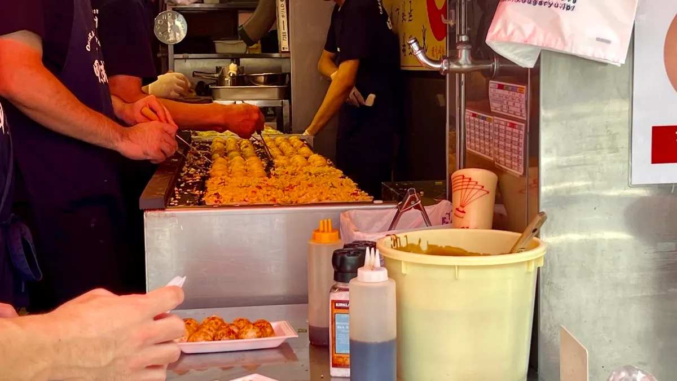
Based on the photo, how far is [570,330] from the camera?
1325 mm

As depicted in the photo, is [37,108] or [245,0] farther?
[245,0]

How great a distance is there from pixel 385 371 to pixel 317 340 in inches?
12.2

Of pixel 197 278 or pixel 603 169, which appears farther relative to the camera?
pixel 197 278

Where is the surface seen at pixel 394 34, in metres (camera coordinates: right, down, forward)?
(0.36, -1.02, 4.79)

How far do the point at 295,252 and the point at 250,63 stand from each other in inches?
199

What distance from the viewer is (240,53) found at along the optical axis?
6.62 metres

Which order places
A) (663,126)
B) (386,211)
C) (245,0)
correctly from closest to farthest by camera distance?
(663,126) → (386,211) → (245,0)

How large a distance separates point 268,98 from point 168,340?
196 inches

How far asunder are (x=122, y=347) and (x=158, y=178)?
158cm

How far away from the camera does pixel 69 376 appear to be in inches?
39.1

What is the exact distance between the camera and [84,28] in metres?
2.42

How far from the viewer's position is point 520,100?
1.35 meters

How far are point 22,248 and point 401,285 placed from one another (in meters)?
1.15

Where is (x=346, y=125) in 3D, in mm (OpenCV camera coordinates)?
(50, -397, 4500)

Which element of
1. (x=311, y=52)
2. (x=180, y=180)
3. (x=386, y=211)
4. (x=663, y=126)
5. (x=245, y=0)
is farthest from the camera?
(x=245, y=0)

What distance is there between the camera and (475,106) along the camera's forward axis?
166 centimetres

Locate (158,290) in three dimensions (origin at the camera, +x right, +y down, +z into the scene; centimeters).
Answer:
(-26, 14, 106)

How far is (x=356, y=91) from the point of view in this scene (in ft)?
14.2

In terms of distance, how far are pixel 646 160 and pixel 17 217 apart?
1546mm

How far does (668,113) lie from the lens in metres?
1.29

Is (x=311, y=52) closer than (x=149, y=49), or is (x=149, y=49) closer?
(x=149, y=49)

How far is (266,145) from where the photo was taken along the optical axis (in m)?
3.66
